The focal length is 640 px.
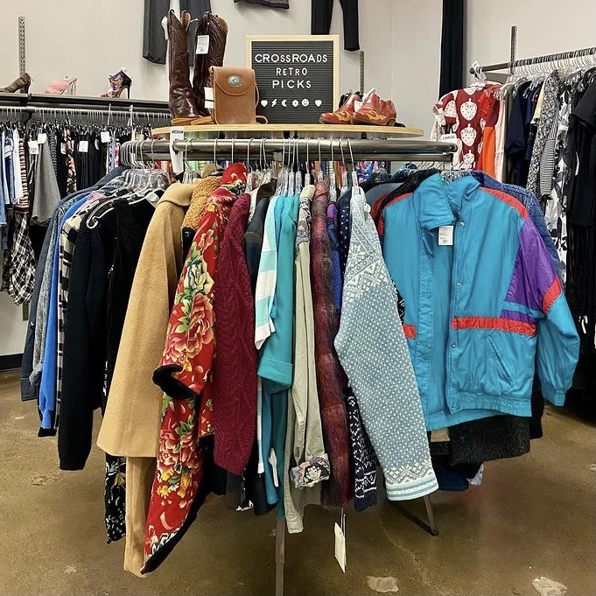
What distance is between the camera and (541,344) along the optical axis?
1696 mm

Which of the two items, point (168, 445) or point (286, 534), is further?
point (286, 534)

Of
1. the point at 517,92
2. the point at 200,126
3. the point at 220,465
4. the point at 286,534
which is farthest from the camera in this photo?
the point at 517,92

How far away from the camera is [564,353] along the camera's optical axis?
64.7 inches

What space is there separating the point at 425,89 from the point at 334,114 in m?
3.57

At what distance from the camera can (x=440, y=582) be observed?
217cm

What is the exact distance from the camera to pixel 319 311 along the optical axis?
5.06 feet

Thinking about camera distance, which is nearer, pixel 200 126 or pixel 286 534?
pixel 200 126

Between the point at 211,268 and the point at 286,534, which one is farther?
the point at 286,534

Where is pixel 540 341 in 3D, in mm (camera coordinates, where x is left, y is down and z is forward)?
(-638, 115, 1698)

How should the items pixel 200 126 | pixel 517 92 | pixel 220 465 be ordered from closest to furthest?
pixel 220 465, pixel 200 126, pixel 517 92

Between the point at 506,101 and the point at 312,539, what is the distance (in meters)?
2.64

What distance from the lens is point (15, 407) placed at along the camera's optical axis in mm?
3842

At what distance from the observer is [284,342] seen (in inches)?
59.5

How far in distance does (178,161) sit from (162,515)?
38.0 inches

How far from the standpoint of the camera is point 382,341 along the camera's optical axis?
1.53m

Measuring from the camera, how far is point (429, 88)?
5.36m

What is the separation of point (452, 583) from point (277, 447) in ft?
3.26

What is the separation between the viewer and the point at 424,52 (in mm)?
5395

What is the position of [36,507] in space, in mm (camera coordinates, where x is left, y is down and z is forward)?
(1090, 872, 2688)

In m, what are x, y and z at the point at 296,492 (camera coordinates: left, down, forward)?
(0.00, 0.49, 1.63)

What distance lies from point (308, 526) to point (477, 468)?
80cm

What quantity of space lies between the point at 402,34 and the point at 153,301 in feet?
15.9
